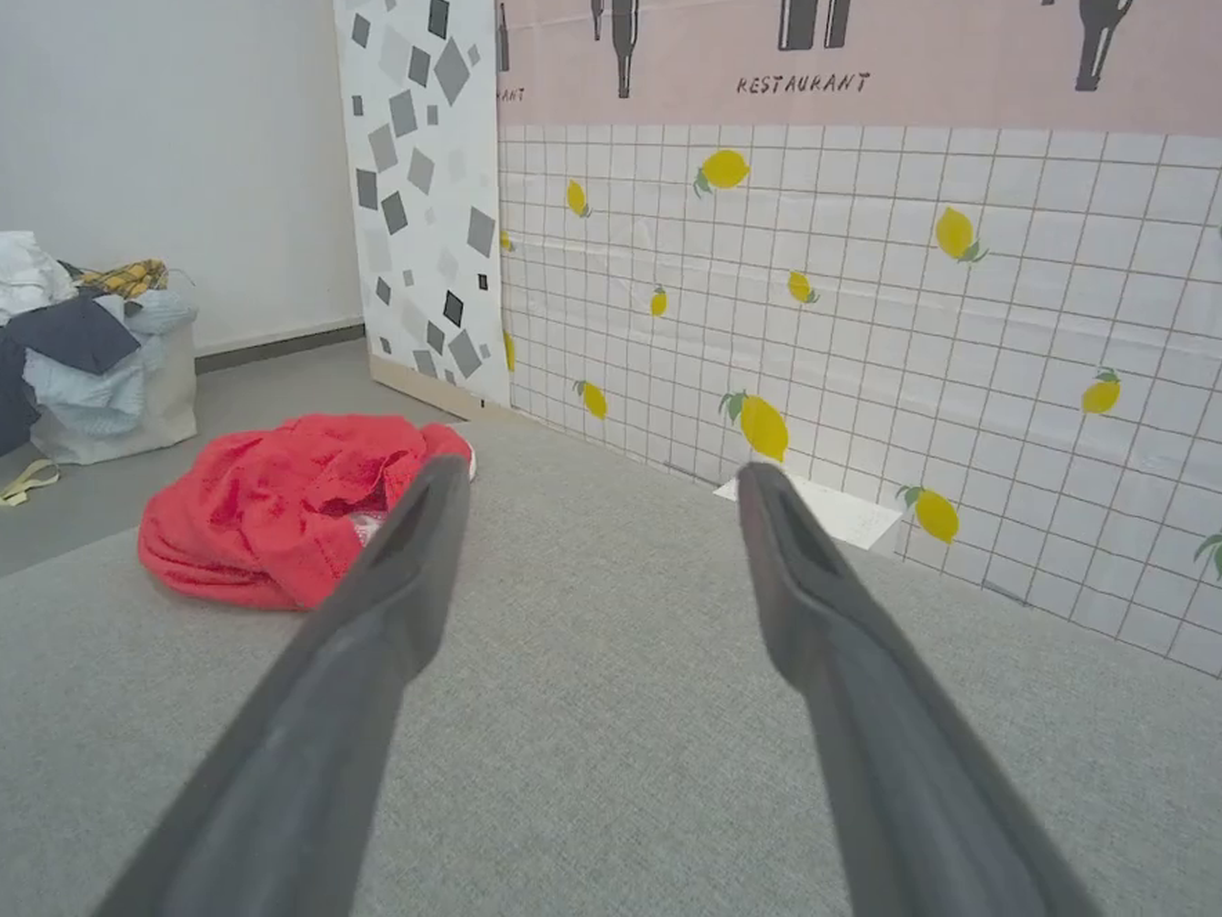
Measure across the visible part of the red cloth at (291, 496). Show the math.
True size ≈ 16.1 cm
Edges: (191, 595), (373, 416)
Apparent size = sqrt((373 - 191)^2 + (595 - 416)^2) = 255 px
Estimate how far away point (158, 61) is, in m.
1.587
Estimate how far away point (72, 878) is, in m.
0.238
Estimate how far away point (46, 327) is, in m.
1.200
